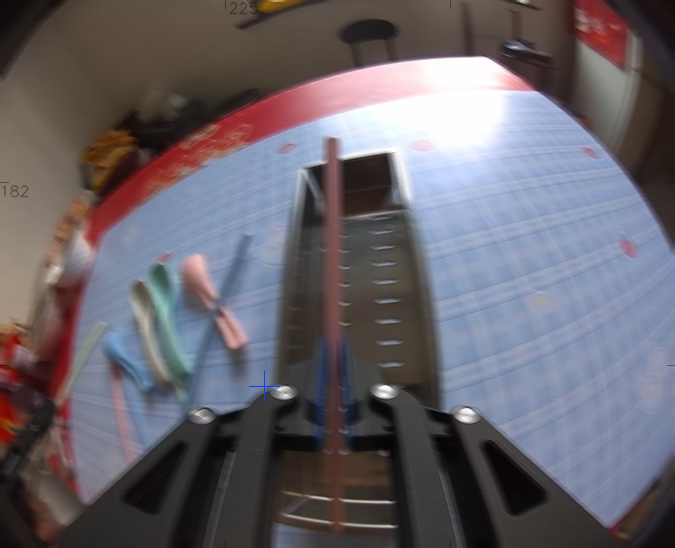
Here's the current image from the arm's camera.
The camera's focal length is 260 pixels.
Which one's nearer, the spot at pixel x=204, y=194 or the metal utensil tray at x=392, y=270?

the metal utensil tray at x=392, y=270

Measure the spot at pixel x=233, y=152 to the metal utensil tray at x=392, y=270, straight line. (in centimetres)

roughly 33.3 centimetres

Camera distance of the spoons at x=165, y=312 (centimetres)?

roughly 23.3 centimetres

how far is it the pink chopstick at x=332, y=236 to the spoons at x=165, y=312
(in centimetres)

roughly 21.7 centimetres

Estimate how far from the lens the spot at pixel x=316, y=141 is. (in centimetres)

roughly 31.1 centimetres

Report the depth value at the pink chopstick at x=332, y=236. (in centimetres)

roughly 12.0 centimetres

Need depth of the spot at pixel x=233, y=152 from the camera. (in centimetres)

roughly 36.6 centimetres

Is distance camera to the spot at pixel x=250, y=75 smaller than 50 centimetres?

nope

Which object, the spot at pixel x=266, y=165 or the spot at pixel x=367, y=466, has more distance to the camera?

the spot at pixel x=266, y=165

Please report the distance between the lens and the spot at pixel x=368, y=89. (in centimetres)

roughly 35.8 centimetres

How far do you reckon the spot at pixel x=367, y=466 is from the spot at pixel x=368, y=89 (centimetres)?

roughly 50.4 centimetres

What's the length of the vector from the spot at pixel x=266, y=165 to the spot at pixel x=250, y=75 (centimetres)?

roughly 100.5 centimetres

